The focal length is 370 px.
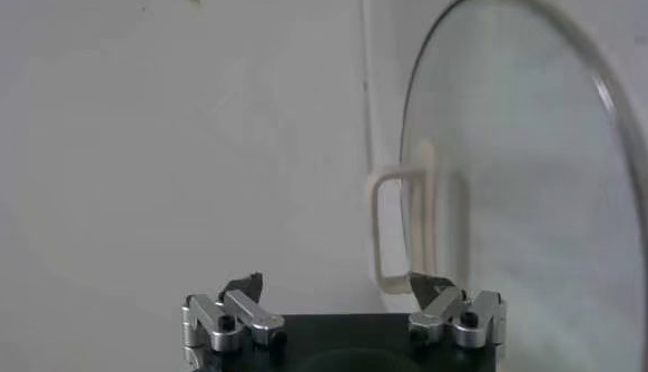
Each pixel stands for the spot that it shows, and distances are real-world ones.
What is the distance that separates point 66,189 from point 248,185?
0.909 feet

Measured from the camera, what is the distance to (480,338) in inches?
5.71

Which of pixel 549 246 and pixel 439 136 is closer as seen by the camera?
pixel 549 246

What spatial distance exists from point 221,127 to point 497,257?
443mm

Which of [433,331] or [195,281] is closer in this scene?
[433,331]

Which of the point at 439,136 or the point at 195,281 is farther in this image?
the point at 195,281

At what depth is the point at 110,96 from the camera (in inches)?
21.08

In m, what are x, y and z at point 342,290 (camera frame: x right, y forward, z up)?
(0.030, 0.605, -0.173)

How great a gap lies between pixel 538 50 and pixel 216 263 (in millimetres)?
527

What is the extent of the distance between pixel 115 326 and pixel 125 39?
44.9 centimetres

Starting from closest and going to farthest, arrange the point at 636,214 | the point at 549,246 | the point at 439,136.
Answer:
the point at 636,214, the point at 549,246, the point at 439,136

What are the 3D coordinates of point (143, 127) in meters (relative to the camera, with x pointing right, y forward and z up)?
(-0.273, 0.545, 0.088)

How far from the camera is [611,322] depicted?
0.475 feet

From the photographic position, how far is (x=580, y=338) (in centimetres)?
16.1

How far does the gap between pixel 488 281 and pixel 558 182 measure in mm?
94

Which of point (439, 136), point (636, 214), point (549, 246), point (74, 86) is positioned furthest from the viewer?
point (74, 86)

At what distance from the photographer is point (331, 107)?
563 mm

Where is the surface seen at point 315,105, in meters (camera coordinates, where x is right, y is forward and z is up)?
(-0.013, 0.561, 0.123)

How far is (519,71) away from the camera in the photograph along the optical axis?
0.188 m

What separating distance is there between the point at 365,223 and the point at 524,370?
39.1 centimetres

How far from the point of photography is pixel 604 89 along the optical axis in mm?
140

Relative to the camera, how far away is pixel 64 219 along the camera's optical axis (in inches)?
21.69

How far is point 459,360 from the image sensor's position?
5.46 inches
